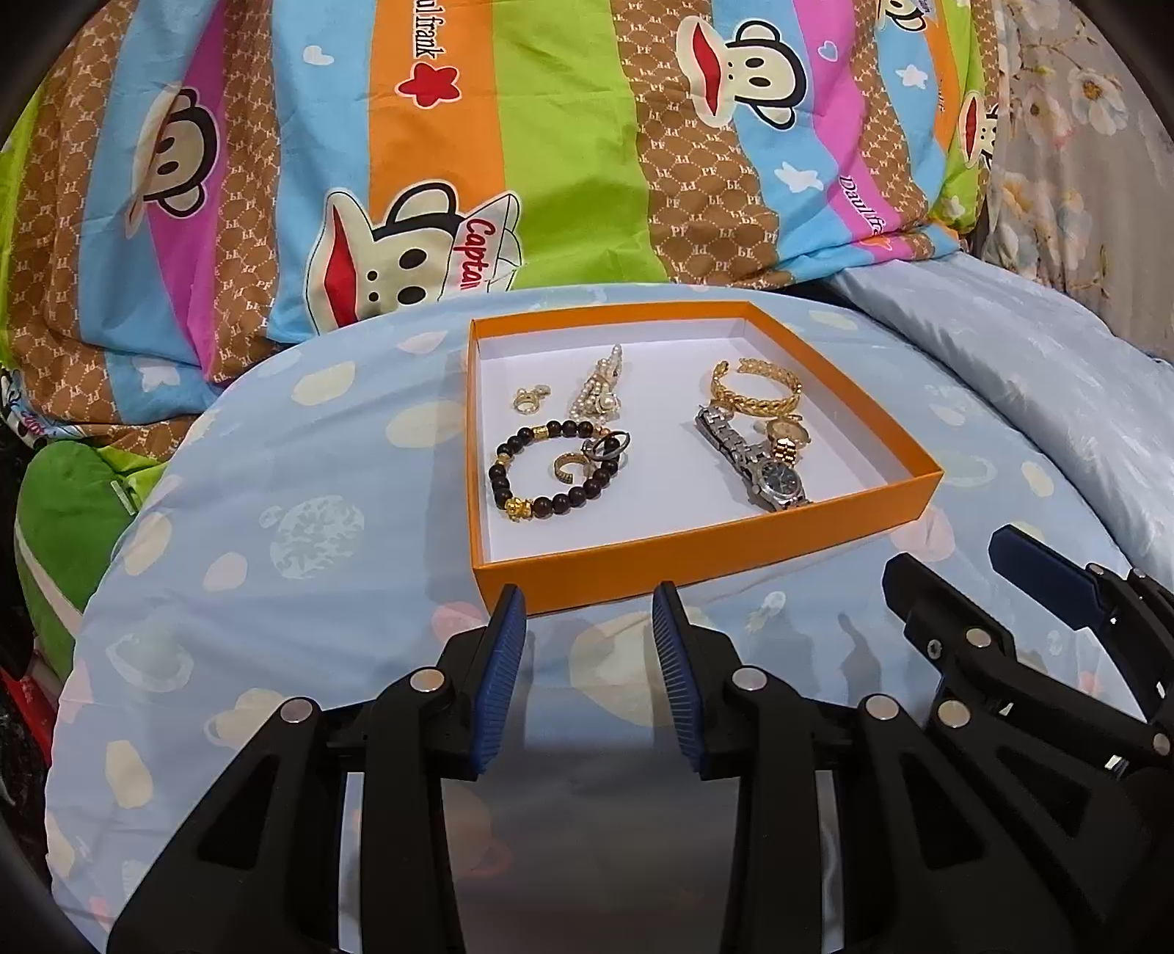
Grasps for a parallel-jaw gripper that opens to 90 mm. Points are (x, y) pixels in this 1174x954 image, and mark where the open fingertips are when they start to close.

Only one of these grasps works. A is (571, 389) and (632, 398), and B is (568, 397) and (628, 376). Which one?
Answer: A

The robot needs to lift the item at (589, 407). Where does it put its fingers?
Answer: [[566, 386], [633, 388]]

